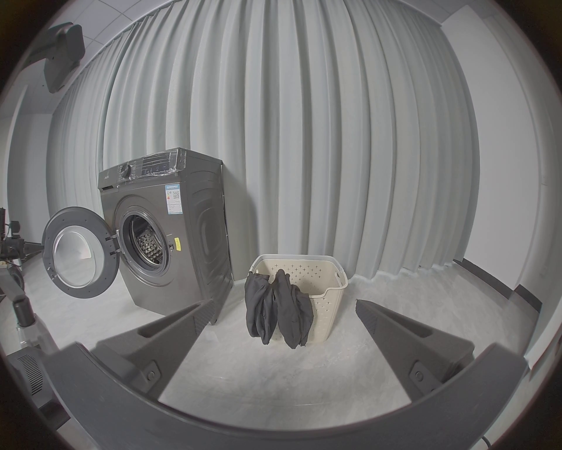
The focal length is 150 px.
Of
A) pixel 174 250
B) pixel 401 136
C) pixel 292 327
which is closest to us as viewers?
pixel 292 327

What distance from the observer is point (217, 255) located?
31.14 inches

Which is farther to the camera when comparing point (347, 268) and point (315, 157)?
point (347, 268)

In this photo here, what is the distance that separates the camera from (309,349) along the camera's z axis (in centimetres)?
57.3

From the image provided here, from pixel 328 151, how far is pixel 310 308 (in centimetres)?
80.3

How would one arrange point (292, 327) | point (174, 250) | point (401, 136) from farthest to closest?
point (401, 136) → point (174, 250) → point (292, 327)

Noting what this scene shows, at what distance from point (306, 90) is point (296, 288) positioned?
1.050 metres

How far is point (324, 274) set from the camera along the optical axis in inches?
29.32

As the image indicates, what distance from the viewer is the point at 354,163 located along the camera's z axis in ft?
2.759

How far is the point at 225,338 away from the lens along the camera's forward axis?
61.6 centimetres

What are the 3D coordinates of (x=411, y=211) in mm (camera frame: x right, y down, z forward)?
(937, -96, 888)

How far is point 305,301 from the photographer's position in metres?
0.485

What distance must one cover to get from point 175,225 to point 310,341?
772mm

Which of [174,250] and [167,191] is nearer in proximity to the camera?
[167,191]

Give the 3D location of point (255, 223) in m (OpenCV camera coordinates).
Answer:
(-0.165, -0.007, 0.968)

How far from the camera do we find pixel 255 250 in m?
1.034

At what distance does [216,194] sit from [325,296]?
0.720 metres

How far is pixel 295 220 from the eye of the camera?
0.936m

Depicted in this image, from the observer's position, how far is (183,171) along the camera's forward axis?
18.60 inches

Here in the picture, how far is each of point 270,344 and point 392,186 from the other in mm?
1174

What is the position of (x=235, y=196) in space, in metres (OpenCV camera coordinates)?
(-0.287, -0.179, 0.910)

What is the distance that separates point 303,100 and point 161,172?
809mm

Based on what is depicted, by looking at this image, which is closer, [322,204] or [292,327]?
[292,327]
